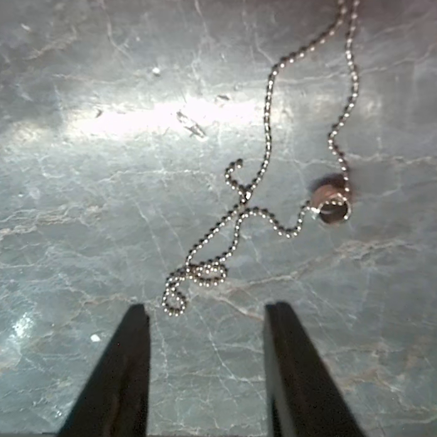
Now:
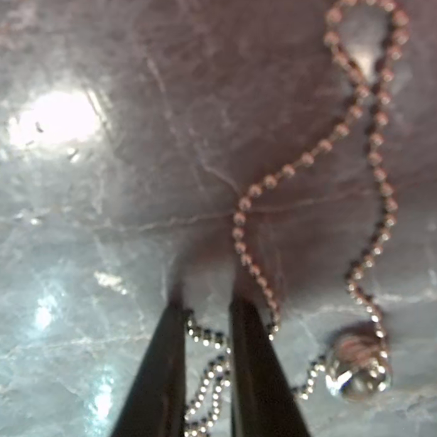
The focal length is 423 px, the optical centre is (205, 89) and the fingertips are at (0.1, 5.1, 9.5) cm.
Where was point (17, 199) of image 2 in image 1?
[150, 58]
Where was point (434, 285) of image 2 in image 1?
[380, 149]
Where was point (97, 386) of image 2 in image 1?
[160, 213]
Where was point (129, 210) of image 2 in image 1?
[210, 72]
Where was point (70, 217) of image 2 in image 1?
[176, 74]
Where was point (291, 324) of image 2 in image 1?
[292, 171]
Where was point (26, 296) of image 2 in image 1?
[135, 130]
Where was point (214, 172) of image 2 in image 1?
[262, 52]
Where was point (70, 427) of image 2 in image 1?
[133, 251]
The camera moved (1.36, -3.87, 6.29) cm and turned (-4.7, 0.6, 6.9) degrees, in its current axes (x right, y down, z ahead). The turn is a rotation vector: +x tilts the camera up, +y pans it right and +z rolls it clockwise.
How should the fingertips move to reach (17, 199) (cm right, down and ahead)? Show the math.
Same point in image 1: (150, 58)
Lens distortion: small
Corrected for the turn = (150, 58) rotated by (4.7, -0.6, -6.9) degrees = (140, 30)
Shift in y = 30 - 199 = -169 px
Pixels from centre = 30 - 89 = -59 px
Depth = (focal length × move down - pixels from centre × move ahead) / shift = (423 × (-3.87) - (-59) × 6.29) / (-169) = (-1637.01 - (-371.11)) / (-169) = -1265.9 / (-169) = 7.5 cm
Right of the camera ≈ -3.4 cm
Down from the camera ≈ 1.8 cm
Offset = (right, down, depth) - fingertips = (-3.4, 1.8, 7.5) - (0.1, 5.1, 9.5) = (-3.5, -3.3, -2.0) cm
Between the fingers? no
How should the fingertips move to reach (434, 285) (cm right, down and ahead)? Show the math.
Same point in image 1: (380, 149)
Lens distortion: small
Corrected for the turn = (380, 149) rotated by (4.7, -0.6, -6.9) degrees = (378, 93)
Shift in y = 93 - 285 = -192 px
Pixels from centre = 93 - 89 = 4 px
Depth = (focal length × move down - pixels from centre × move ahead) / shift = (423 × (-3.87) - 4 × 6.29) / (-192) = (-1637.01 - 25.16) / (-192) = -1662.17 / (-192) = 8.7 cm
Right of the camera ≈ 4.7 cm
Down from the camera ≈ 3.8 cm
Offset = (right, down, depth) - fingertips = (4.7, 3.8, 8.7) - (0.1, 5.1, 9.5) = (4.6, -1.3, -0.8) cm
Between the fingers? maybe
